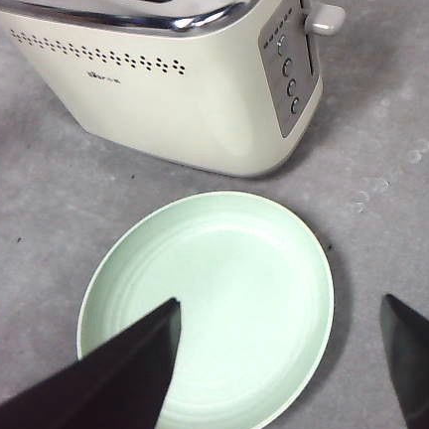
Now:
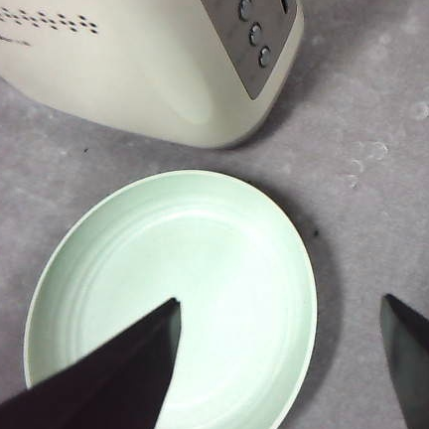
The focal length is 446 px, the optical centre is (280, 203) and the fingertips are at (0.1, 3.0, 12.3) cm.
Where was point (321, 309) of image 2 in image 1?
[335, 306]
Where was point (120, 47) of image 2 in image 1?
[197, 86]
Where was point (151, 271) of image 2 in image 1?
[188, 274]
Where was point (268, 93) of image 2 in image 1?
[295, 134]
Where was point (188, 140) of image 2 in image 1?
[225, 169]
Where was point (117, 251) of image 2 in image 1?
[160, 257]
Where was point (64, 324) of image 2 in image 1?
[110, 315]
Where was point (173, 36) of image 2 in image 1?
[238, 80]
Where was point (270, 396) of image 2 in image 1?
[289, 376]
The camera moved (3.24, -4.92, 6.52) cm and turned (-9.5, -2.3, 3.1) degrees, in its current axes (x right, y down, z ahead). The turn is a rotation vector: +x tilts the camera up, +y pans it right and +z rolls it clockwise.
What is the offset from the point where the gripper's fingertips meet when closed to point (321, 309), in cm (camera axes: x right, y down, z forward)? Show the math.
Match in image 1: (335, 306)
Lens distortion: small
With the camera's turn undone = (335, 306) rotated by (9.5, 2.3, -3.1) degrees = (355, 227)
Parallax in y = 227 − 309 = -82 px
Pixels from centre = 227 − 203 = 24 px
Depth = (focal length × move down − pixels from centre × move ahead) / parallax = (446 × (-4.92) − 24 × 6.52) / (-82) = (-2194.32 − 156.48) / (-82) = -2350.8 / (-82) = 28.7 cm
Right of the camera = (x − centre x) × depth / focal length = (321 − 280) × 28.7 / 446 = 2.6 cm
Down from the camera = (y − centre y) × depth / focal length = (309 − 203) × 28.7 / 446 = 6.8 cm
Offset = (right, down, depth) − fingertips = (2.6, 6.8, 28.7) − (0.1, 3.0, 12.3) = (2.5, 3.8, 16.4) cm
Between the fingers? no
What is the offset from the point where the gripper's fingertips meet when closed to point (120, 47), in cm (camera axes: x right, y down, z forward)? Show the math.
Match in image 1: (197, 86)
Lens distortion: small
With the camera's turn undone = (197, 86) rotated by (9.5, 2.3, -3.1) degrees = (203, 8)
Parallax in x = 203 − 120 = 83 px
Pixels from centre = 203 − 280 = -77 px
Depth = (focal length × move right − pixels from centre × move ahead) / parallax = (446 × 3.24 − (-77) × 6.52) / 83 = (1445.04 − (-502.04)) / 83 = 1947.08 / 83 = 23.5 cm
Right of the camera = (x − centre x) × depth / focal length = (120 − 280) × 23.5 / 446 = -8.4 cm
Down from the camera = (y − centre y) × depth / focal length = (47 − 203) × 23.5 / 446 = -8.2 cm
Offset = (right, down, depth) − fingertips = (-8.4, -8.2, 23.5) − (0.1, 3.0, 12.3) = (-8.5, -11.2, 11.2) cm
Between the fingers? no
